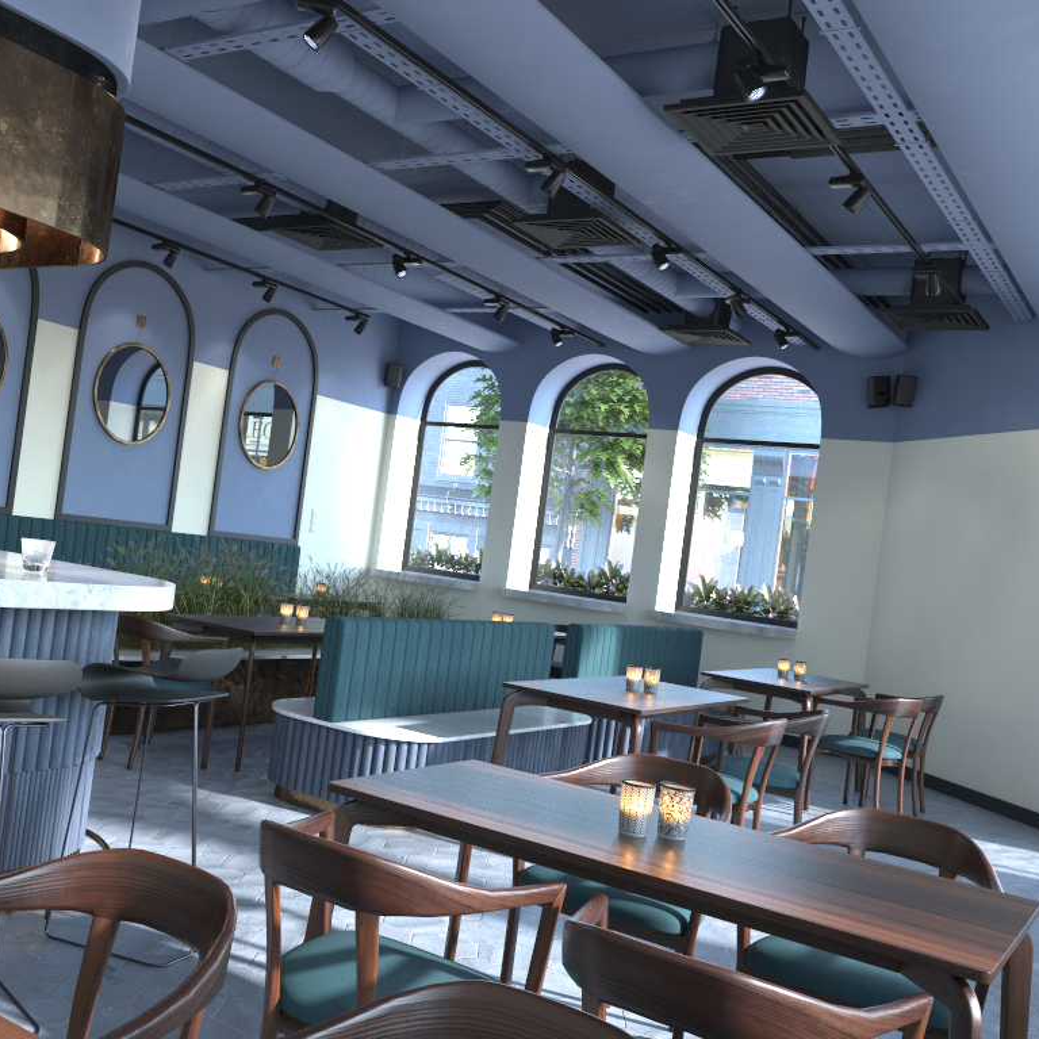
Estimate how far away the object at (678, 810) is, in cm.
278.2
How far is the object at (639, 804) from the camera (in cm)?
276.2
